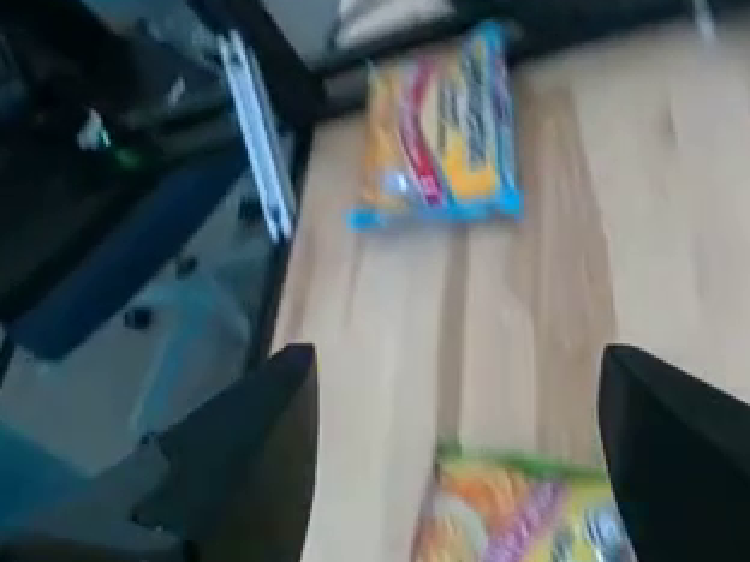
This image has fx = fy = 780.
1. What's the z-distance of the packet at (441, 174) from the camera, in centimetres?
50.8 cm.
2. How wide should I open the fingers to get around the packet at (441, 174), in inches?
3.9 in.
